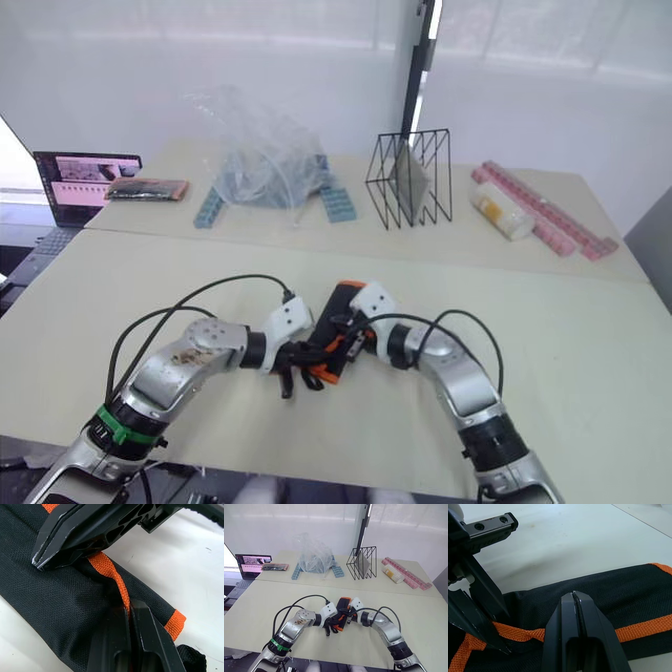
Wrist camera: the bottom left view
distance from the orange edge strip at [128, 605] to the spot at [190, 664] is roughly 5 cm
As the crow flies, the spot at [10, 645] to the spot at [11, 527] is 7 cm.
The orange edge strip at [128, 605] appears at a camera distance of 8 cm.
